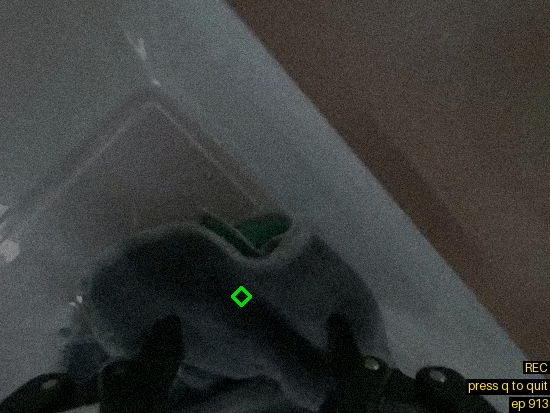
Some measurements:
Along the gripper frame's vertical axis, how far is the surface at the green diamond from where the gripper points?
2.1 cm up
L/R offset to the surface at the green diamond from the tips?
0.6 cm left
